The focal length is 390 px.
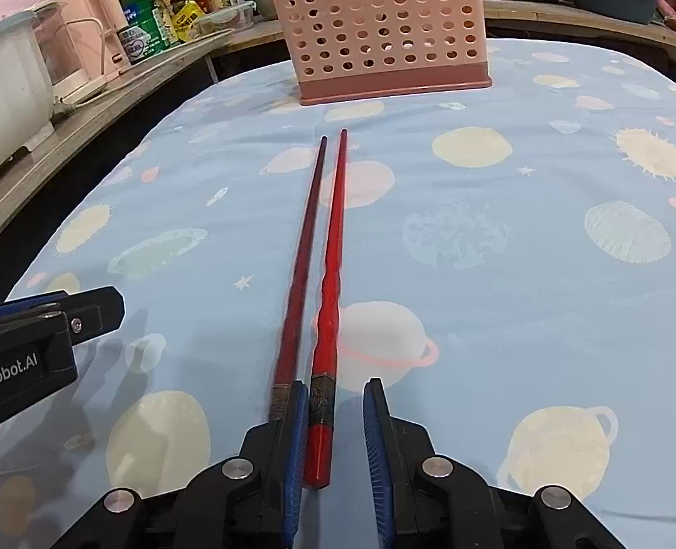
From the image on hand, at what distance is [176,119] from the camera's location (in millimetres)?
440

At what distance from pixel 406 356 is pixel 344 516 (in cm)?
6.1

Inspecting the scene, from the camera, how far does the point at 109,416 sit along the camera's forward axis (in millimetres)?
146

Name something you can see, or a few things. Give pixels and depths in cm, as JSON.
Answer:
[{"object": "pink perforated utensil basket", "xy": [377, 40], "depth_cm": 29.8}]

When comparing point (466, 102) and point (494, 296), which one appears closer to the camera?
point (494, 296)

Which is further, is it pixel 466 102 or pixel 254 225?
pixel 466 102

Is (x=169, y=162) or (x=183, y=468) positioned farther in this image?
(x=169, y=162)

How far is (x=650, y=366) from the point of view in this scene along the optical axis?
0.107m

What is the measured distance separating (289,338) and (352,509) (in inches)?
2.81

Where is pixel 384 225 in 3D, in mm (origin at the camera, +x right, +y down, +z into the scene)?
(23, -25, 194)

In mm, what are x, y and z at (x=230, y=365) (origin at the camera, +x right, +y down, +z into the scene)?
(-44, 37, 153)

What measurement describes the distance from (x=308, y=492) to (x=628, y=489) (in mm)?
105

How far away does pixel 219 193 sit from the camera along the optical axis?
0.848 ft

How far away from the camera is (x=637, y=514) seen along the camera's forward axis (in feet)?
0.246

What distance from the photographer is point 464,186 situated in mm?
204

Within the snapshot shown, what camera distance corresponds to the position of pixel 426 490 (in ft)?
0.232

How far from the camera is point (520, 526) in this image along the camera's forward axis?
60 mm

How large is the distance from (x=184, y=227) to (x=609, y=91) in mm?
392
